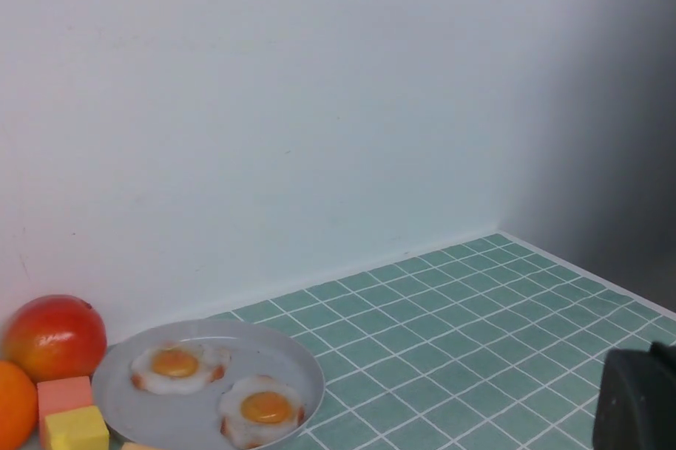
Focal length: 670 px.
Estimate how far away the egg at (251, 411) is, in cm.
55.6
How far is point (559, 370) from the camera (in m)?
0.71
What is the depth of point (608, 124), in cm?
111.2
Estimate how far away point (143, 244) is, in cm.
58.7
